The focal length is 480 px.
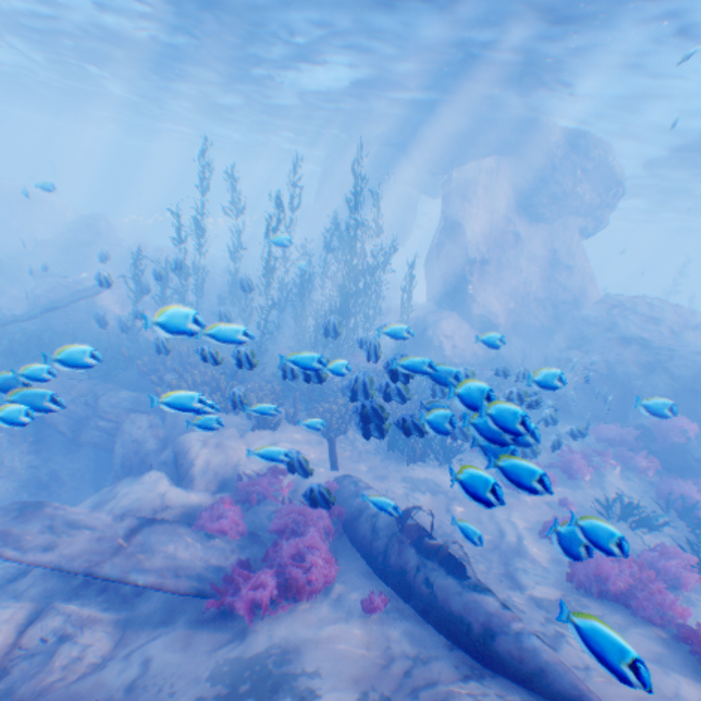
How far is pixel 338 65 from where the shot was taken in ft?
72.1

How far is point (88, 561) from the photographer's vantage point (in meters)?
7.11

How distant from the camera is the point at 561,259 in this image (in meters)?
24.1

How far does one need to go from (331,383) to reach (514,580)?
372 inches

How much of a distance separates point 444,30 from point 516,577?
1674 centimetres

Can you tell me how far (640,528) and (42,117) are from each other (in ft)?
230

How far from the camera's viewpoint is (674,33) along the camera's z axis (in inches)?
535

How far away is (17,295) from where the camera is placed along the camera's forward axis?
2411 cm

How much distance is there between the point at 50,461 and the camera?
15.2m

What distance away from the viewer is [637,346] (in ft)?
61.6

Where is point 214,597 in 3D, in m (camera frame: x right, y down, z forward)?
(-2.07, 3.82, 7.20)

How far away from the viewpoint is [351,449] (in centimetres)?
1408

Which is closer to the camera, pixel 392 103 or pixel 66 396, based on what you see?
pixel 66 396

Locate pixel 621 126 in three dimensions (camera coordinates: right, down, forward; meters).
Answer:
(12.43, -10.11, 21.98)

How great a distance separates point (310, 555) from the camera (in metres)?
7.94

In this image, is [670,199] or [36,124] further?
[36,124]

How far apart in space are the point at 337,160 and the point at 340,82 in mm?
13853

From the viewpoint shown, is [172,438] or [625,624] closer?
[625,624]

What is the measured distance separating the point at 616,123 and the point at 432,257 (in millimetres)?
10381

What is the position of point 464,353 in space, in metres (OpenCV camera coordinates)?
(5.25, 0.23, 21.51)

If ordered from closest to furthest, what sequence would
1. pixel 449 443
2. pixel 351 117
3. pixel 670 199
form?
1. pixel 449 443
2. pixel 351 117
3. pixel 670 199

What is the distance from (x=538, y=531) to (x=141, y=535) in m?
8.53

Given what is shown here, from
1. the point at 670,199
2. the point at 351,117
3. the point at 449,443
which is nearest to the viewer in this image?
the point at 449,443
